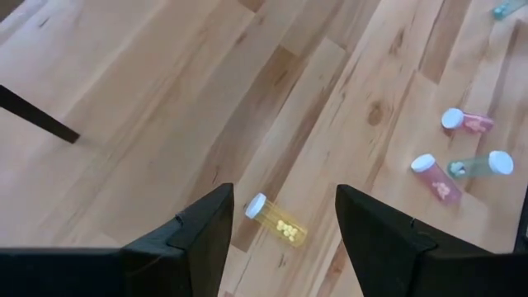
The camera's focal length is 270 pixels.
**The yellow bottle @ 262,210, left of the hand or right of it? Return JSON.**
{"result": "left"}

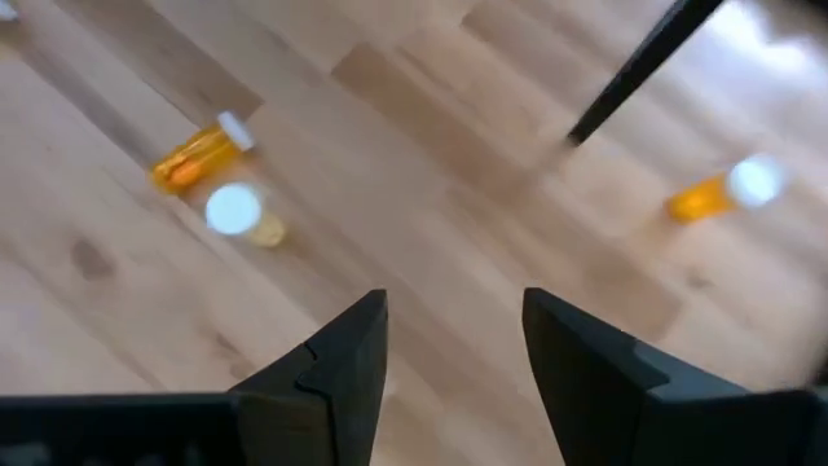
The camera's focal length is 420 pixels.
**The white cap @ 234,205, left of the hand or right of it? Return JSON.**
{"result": "left"}

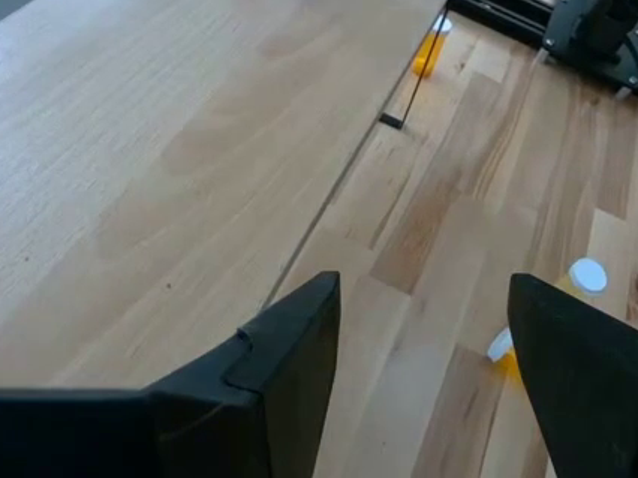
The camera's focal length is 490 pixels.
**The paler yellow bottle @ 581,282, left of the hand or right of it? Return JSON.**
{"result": "right"}

